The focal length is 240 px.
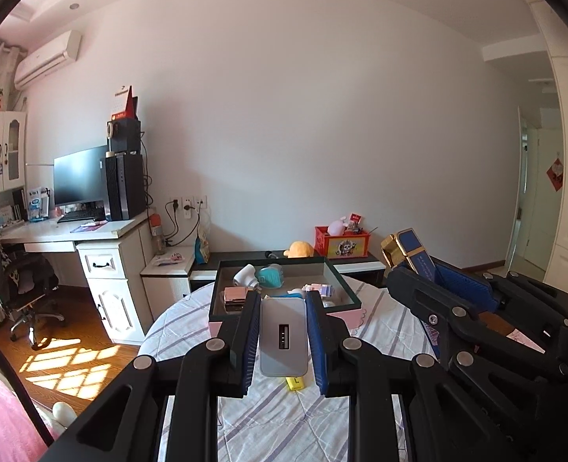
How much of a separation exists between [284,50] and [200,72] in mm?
592

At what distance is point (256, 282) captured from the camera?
55.4 centimetres

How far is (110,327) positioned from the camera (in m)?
1.10

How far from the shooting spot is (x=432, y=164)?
1.72 metres

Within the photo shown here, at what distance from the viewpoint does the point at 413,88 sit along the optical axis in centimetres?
152.8

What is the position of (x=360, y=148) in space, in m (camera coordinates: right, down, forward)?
(0.547, -0.591, 1.601)

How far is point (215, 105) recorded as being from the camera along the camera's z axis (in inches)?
54.24

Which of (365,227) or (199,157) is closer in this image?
(199,157)

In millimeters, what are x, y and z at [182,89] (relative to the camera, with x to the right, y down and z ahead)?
(-668, -939, 1309)

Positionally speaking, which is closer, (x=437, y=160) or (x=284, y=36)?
(x=284, y=36)

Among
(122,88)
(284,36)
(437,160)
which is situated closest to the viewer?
(122,88)

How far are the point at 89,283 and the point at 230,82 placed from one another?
4.907 ft

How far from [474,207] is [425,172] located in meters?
0.82

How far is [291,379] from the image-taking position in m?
0.31

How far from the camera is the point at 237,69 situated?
52.60 inches

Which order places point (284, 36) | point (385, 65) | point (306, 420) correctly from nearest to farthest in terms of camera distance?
point (306, 420) < point (284, 36) < point (385, 65)

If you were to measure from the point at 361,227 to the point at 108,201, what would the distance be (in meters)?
1.70

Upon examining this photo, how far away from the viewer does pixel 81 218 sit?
1.18m

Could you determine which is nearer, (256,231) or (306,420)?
(306,420)

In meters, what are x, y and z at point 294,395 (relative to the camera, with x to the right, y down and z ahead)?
(0.015, 0.233, 0.287)

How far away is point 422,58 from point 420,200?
129.3cm

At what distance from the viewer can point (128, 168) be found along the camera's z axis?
44.28 inches

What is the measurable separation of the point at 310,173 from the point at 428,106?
4.073 feet
